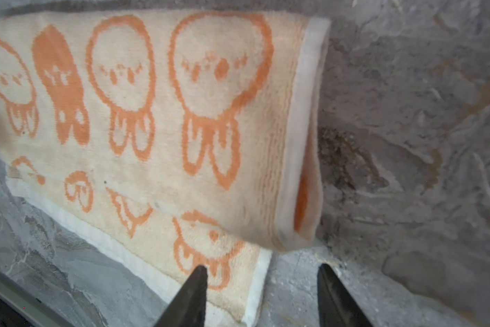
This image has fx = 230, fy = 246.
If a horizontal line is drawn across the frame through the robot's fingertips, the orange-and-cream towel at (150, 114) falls above it.
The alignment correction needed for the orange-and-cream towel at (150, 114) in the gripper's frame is 51mm left and 51mm up.
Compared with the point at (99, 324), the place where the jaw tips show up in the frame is higher.
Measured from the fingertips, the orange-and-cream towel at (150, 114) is 83mm away.
